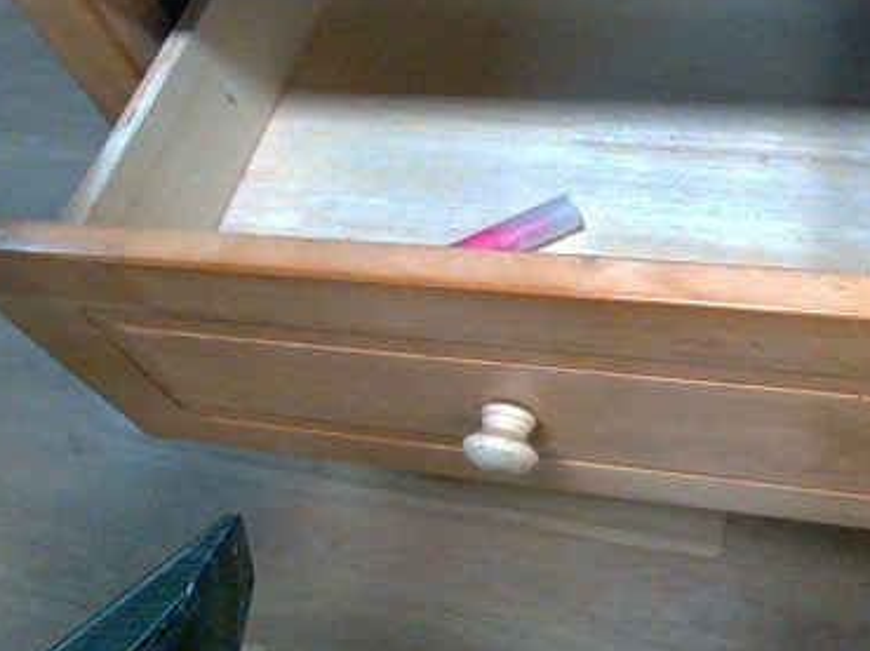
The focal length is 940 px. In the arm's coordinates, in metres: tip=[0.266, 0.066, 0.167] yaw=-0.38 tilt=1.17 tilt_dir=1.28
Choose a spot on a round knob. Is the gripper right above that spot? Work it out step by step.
Round knob: pixel (504, 438)
Going straight down, the gripper lands: below the image
Error right in the image ~ -0.049 m
Error up in the image ~ 0.107 m
Image right, in the arm's axes = (cos(yaw), sin(yaw)) = (cos(-0.38), sin(-0.38)) = (0.929, -0.371)
Image up, in the arm's axes = (-sin(yaw), cos(yaw)) = (0.371, 0.929)
Move = error right * image right + error up * image up = -0.049 * (0.929, -0.371) + 0.107 * (0.371, 0.929) = (-0.006, 0.118) m
Target = tip + move = (0.266, 0.066) + (-0.006, 0.118) = (0.260, 0.184) m
Distance to move = sqrt((-0.006)**2 + 0.118**2) = 0.118 m
Lined up (within 0.02 m)? 0.118 >= 0.02, so no
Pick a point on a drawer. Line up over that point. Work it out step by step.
Drawer: pixel (563, 372)
Going straight down, the gripper lands: below the image
Error right in the image ~ -0.027 m
Error up in the image ~ 0.114 m
Image right, in the arm's axes = (cos(yaw), sin(yaw)) = (cos(-0.38), sin(-0.38)) = (0.929, -0.371)
Image up, in the arm's axes = (-sin(yaw), cos(yaw)) = (0.371, 0.929)
Move = error right * image right + error up * image up = -0.027 * (0.929, -0.371) + 0.114 * (0.371, 0.929) = (0.017, 0.116) m
Target = tip + move = (0.266, 0.066) + (0.017, 0.116) = (0.283, 0.182) m
Distance to move = sqrt(0.017**2 + 0.116**2) = 0.117 m
Lined up before moving (within 0.02 m)? 0.117 >= 0.02, so no
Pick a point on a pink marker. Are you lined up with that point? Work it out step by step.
Pink marker: pixel (520, 226)
Going straight down, the gripper lands: below the image
Error right in the image ~ -0.052 m
Error up in the image ~ 0.220 m
Image right, in the arm's axes = (cos(yaw), sin(yaw)) = (cos(-0.38), sin(-0.38)) = (0.929, -0.371)
Image up, in the arm's axes = (-sin(yaw), cos(yaw)) = (0.371, 0.929)
Move = error right * image right + error up * image up = -0.052 * (0.929, -0.371) + 0.220 * (0.371, 0.929) = (0.033, 0.224) m
Target = tip + move = (0.266, 0.066) + (0.033, 0.224) = (0.299, 0.290) m
Distance to move = sqrt(0.033**2 + 0.224**2) = 0.226 m
Lined up (within 0.02 m)? 0.226 >= 0.02, so no
